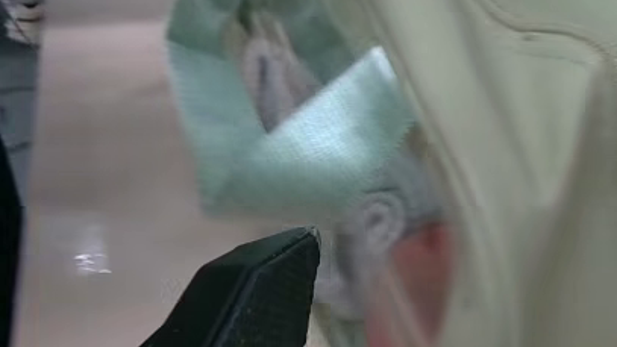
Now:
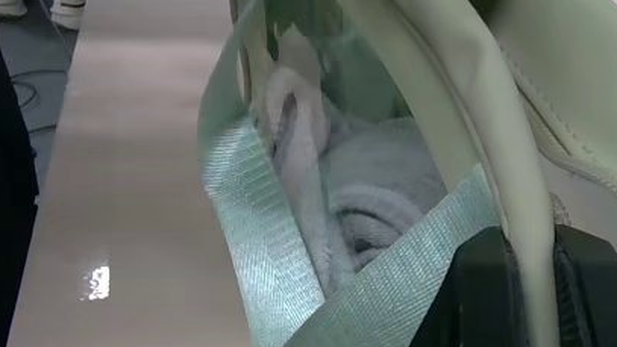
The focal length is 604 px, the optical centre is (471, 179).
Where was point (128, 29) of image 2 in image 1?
[93, 19]
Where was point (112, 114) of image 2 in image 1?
[89, 100]
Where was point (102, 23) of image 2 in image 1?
[66, 16]
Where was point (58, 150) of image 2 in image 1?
[39, 139]
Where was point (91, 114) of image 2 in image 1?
[67, 102]
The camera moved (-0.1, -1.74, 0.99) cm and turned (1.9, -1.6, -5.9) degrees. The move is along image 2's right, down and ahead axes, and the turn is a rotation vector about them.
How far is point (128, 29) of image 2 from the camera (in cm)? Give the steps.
Same point in image 1: (93, 19)
Lens distortion: too large to triangulate
Depth ≈ 37.8 cm
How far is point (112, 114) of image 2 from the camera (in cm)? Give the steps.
Same point in image 1: (89, 100)
Lens distortion: small
With the camera's turn undone = (89, 100) rotated by (-1.9, 1.6, 5.9) degrees = (123, 84)
Parallax in y = 84 − 114 = -30 px
Pixels from centre = 84 − 179 = -95 px
Depth = (focal length × move down − pixels from centre × move ahead) ÷ parallax = (604 × (-1.74) − (-95) × 0.99) ÷ (-30) = (-1050.96 − (-94.05)) ÷ (-30) = -956.91 ÷ (-30) = 31.9 cm
